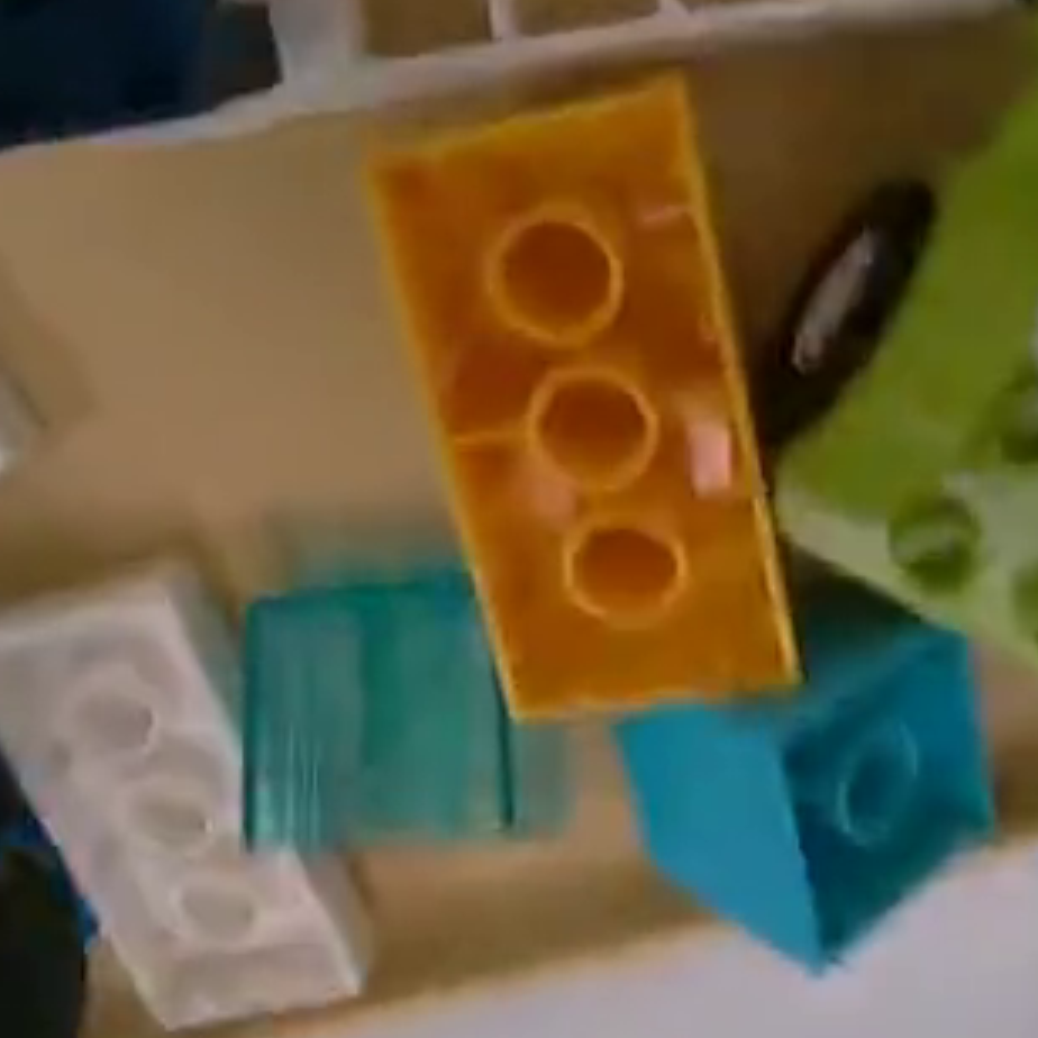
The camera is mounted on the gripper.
<question>Measured side to side, is the orange brick larger than 1cm? True or false?</question>
<answer>True</answer>
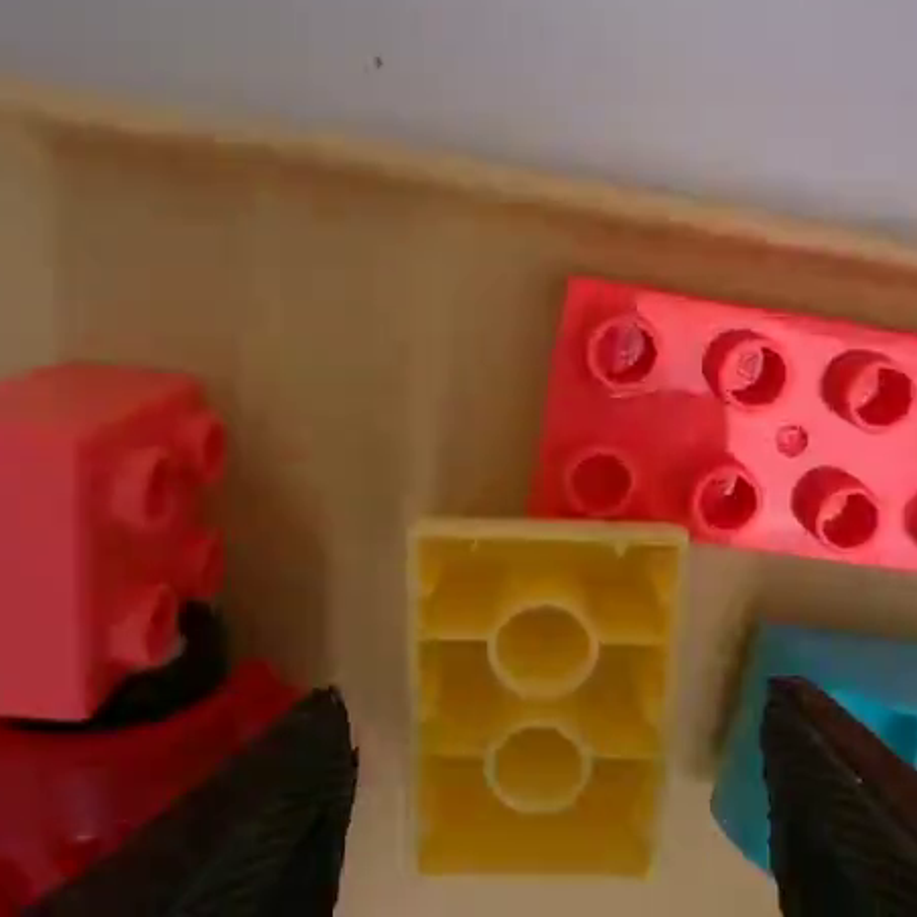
<question>Measured side to side, is the small yellow block larger than 1.4cm? True or false?</question>
<answer>True</answer>
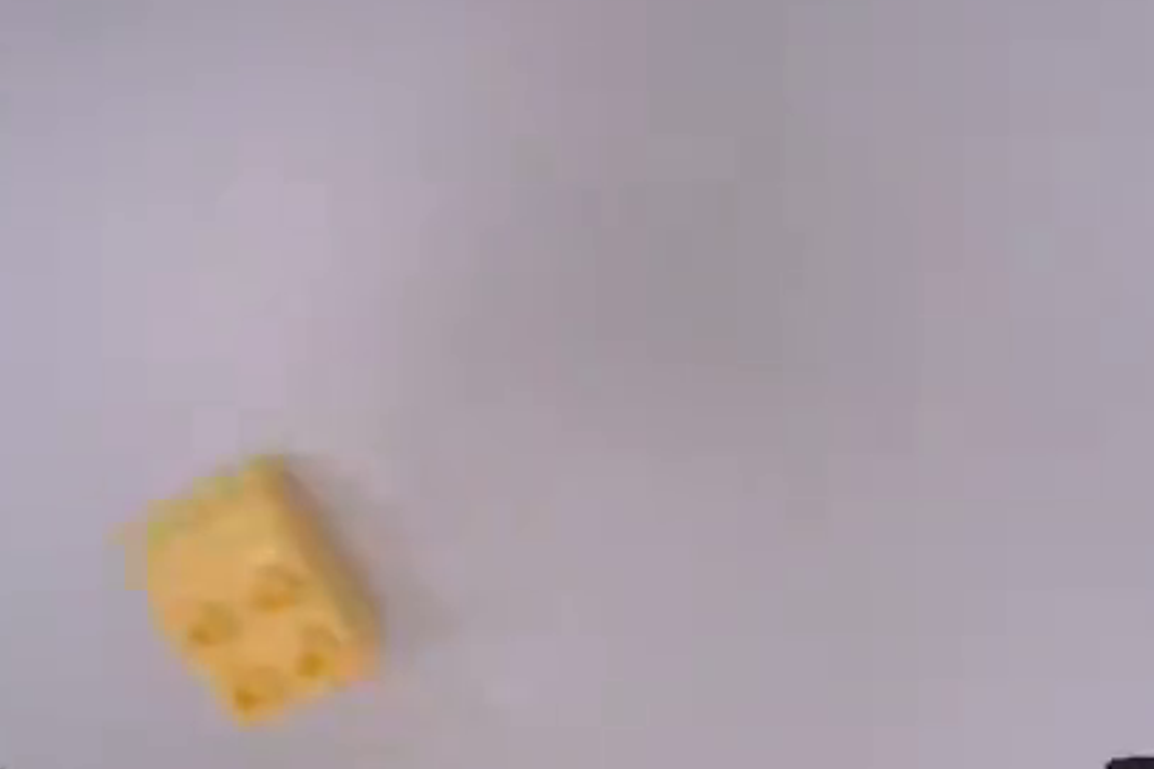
<question>Measured side to side, is the studded yellow block larger than 2.5cm? True or false?</question>
<answer>True</answer>
